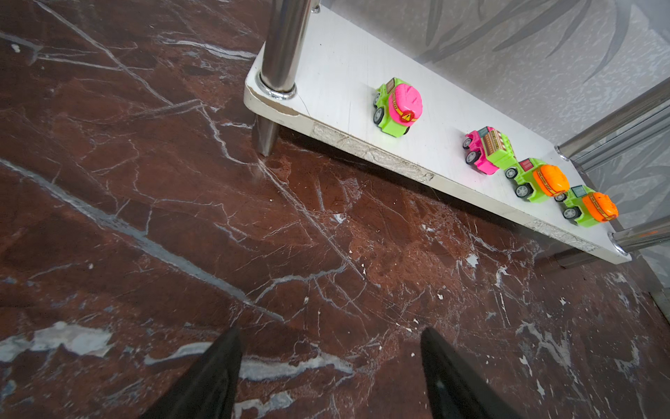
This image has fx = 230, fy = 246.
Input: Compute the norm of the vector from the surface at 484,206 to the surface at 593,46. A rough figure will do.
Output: 51cm or so.
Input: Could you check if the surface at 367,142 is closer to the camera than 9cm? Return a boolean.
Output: False
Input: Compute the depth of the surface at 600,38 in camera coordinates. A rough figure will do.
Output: 45cm, roughly.
